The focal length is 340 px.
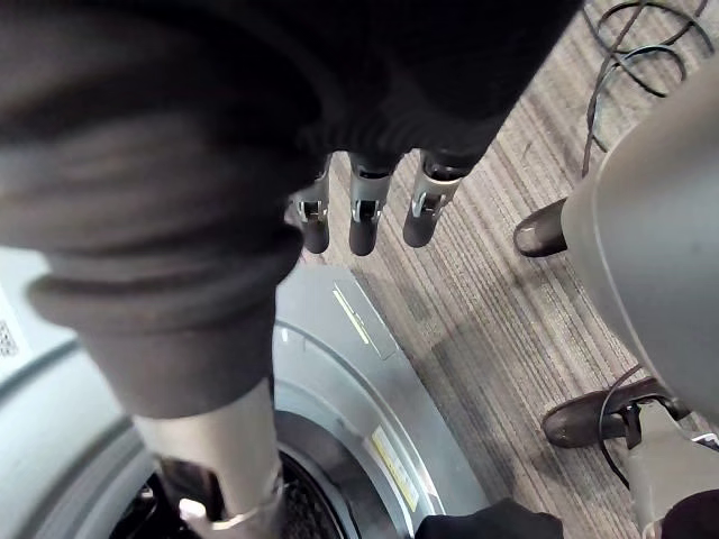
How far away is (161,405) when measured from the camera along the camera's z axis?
0.195 ft

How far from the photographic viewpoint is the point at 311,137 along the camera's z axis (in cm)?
5.8

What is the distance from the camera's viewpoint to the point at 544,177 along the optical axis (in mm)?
526

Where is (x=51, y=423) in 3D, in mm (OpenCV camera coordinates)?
(-158, 74, 175)

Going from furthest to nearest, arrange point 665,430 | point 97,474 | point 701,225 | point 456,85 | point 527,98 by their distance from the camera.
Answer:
point 527,98 > point 665,430 > point 97,474 > point 701,225 > point 456,85

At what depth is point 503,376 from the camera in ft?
1.845

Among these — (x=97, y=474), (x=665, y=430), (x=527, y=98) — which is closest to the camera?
(x=97, y=474)

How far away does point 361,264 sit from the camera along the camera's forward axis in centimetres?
64.6

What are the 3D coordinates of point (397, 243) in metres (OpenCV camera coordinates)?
(0.084, -0.074, 0.617)

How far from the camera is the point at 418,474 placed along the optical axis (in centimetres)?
41.0

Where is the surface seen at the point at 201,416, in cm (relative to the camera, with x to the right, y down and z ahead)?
(-2.7, 2.4, 6.1)

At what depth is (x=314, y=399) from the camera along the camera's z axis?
34.6 centimetres

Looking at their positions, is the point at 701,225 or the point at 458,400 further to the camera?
the point at 458,400

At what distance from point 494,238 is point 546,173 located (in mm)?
122

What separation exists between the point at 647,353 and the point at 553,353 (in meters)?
0.378

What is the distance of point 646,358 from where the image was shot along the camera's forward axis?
0.651 ft

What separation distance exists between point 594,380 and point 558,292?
0.142m

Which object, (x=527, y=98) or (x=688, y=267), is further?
(x=527, y=98)

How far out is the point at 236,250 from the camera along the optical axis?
0.172 feet

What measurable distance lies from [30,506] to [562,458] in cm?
64.2

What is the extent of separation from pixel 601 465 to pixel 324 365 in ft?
1.550

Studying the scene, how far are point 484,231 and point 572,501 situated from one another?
0.452 metres

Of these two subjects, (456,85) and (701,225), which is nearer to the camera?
(456,85)
